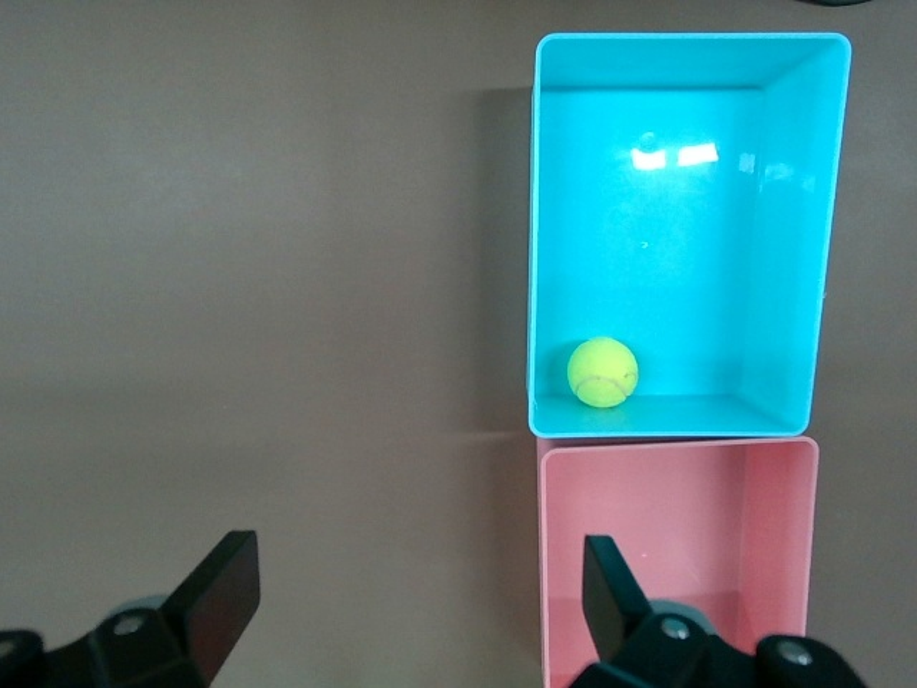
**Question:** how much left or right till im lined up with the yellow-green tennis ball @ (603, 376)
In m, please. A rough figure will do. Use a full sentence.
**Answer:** For the fingers to line up with the yellow-green tennis ball @ (603, 376), the hand should shift 0.14 m right.

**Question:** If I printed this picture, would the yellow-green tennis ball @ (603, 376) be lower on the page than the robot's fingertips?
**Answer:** No.

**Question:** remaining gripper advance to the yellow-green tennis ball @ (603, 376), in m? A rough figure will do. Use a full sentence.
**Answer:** In the pointing direction, the distance still to close between the jaws and the yellow-green tennis ball @ (603, 376) is 0.34 m.

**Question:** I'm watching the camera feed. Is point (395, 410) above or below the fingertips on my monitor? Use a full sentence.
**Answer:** Point (395, 410) appears above the fingertips in the 2D image.

